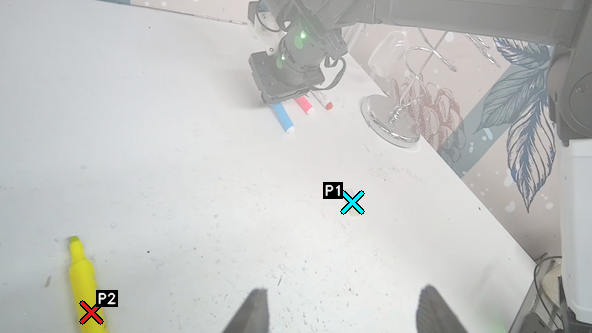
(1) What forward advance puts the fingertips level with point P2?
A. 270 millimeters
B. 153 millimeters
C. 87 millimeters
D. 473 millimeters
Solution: C. 87 millimeters
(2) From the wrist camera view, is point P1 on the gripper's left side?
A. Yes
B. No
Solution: B. No
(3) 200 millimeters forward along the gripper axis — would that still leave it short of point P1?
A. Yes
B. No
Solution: A. Yes
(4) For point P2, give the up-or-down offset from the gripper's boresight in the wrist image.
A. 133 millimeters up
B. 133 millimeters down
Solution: B. 133 millimeters down
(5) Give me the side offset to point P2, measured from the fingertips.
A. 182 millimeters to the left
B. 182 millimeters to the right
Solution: A. 182 millimeters to the left
